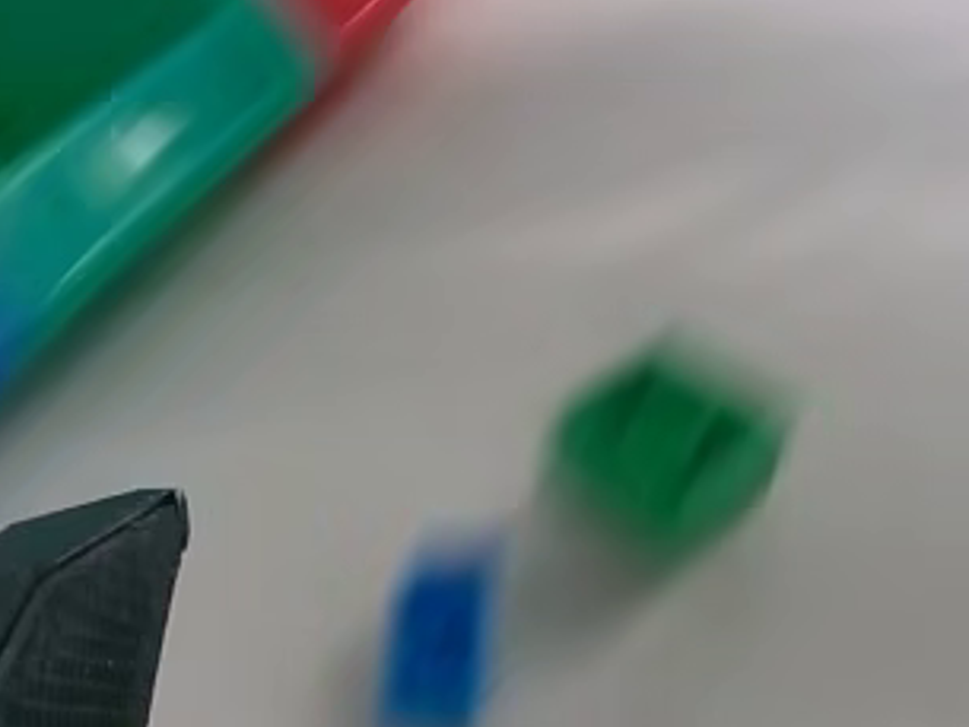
1. Seen from the wrist camera, is moving the small blue block at (443, 614) toward the small green studded plastic brick at (668, 442) a move to the right or to the left?
Right.
2. Would the gripper, opening to 8.2cm, be too small for the small green studded plastic brick at (668, 442)? Write 1 for yes and 0 for no.
0
3. To get to the small green studded plastic brick at (668, 442), does the small blue block at (443, 614) need to travel up or down in the frame?
Up.
